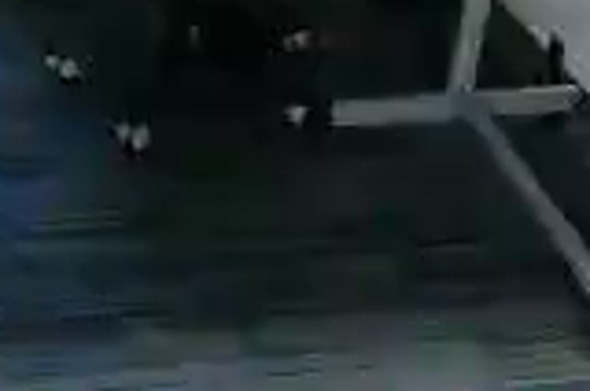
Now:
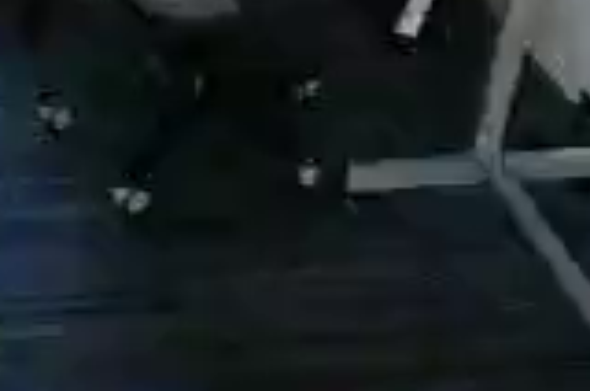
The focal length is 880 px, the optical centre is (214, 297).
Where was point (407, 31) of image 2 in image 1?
out of view
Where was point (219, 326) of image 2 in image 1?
[215, 242]
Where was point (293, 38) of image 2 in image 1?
out of view
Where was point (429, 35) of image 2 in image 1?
out of view
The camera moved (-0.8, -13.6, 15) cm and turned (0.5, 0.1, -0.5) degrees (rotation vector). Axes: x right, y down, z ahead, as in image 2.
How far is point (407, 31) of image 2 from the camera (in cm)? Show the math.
Match in image 1: out of view, so can't triangulate
Depth by eye ~ 228.3 cm
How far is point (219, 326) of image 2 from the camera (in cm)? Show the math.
Match in image 1: (215, 242)
Lens distortion: small
Without the rotation = (215, 242) rotated by (-0.5, -0.1, 0.5) degrees = (214, 250)
Shift in y = 250 - 326 = -76 px
Pixels from centre = 250 - 297 = -47 px
Depth = (focal length * move down - pixels from centre * move ahead) / shift = (880 * (-13.6) - (-47) * 15) / (-76) = (-11968 - (-705)) / (-76) = -11263 / (-76) = 148.2 cm
